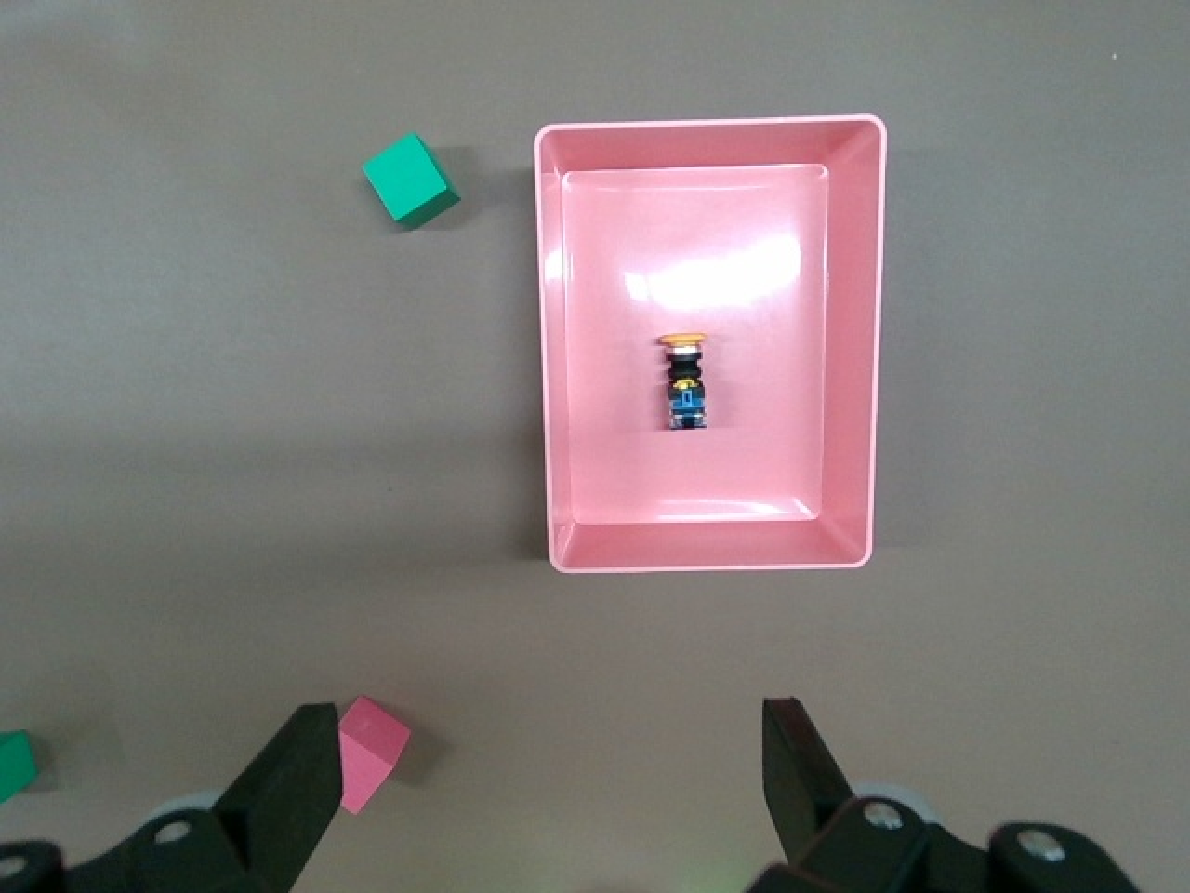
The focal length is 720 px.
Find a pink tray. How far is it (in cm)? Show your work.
Pixel: (850, 356)
Edges: (709, 122), (723, 568)
Span in the image = sqrt((723 - 709)^2 + (568 - 122)^2) = 446 px
Actual span: about 32.3 cm
Depth = focal length * actual span / span in the image = 720 * 32.3 / 446 = 52.1 cm
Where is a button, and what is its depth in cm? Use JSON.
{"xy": [687, 384], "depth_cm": 57.7}
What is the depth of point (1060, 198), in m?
0.578
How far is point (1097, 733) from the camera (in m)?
0.657
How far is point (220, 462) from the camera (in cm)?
63.6
